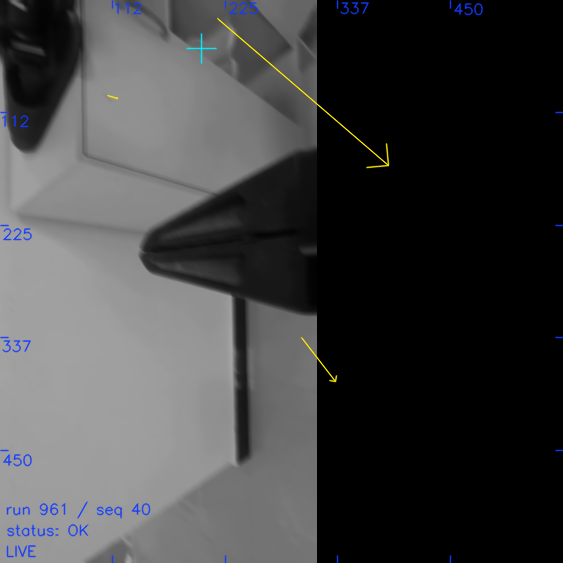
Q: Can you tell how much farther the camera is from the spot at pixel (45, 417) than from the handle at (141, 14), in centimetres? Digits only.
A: 9.4
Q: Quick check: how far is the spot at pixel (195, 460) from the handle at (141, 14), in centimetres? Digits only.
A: 64.9
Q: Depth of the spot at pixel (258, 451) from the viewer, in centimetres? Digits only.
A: 63.4
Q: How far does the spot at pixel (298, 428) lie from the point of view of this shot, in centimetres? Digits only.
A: 57.7
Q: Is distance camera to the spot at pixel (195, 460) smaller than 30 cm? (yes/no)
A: No.
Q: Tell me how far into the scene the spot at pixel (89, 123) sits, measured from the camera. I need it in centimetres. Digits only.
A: 25.3
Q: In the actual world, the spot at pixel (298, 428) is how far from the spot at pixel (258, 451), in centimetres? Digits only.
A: 11.1
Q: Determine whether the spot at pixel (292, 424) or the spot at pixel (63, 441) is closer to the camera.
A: spot at pixel (63, 441)
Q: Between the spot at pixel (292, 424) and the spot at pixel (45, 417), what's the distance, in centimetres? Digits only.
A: 45.7
